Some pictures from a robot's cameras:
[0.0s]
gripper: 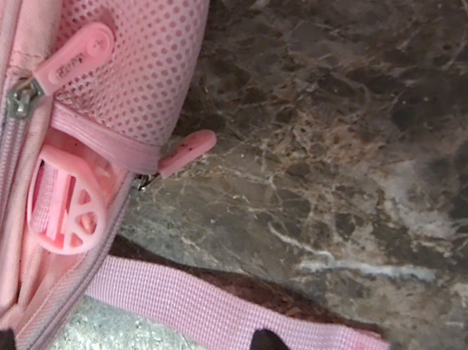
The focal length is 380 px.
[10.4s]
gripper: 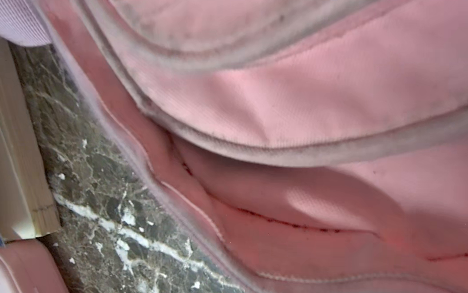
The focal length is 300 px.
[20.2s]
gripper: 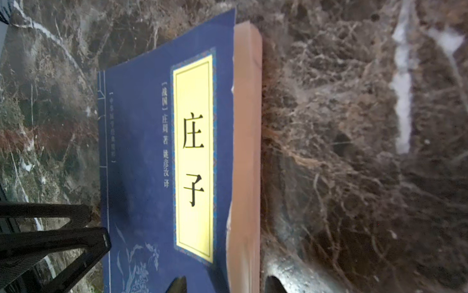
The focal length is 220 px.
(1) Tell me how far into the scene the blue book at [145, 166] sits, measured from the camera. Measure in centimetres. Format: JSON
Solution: {"result_cm": 13.7}
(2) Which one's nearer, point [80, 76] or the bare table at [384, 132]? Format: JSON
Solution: {"result": "bare table at [384, 132]"}
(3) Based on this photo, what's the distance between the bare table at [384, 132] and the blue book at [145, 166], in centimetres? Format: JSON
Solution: {"result_cm": 13.0}
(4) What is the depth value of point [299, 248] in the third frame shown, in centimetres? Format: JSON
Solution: {"result_cm": 10.9}
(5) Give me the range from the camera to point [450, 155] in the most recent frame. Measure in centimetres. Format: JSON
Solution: {"result_cm": 8.8}
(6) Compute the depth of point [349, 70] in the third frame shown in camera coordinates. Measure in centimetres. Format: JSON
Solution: {"result_cm": 10.3}
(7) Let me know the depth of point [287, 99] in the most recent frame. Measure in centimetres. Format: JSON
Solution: {"result_cm": 11.4}
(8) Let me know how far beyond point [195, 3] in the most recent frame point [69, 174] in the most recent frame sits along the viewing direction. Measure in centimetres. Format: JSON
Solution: {"result_cm": 6.0}
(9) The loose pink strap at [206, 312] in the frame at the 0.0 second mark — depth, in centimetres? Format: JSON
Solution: {"result_cm": 17.2}
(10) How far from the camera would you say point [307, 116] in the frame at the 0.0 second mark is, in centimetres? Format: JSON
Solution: {"result_cm": 16.1}
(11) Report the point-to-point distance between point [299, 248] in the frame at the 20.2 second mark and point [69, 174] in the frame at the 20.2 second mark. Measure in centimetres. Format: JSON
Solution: {"result_cm": 21.6}
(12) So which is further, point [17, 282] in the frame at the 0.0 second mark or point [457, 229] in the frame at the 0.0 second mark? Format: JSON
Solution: {"result": "point [457, 229] in the frame at the 0.0 second mark"}
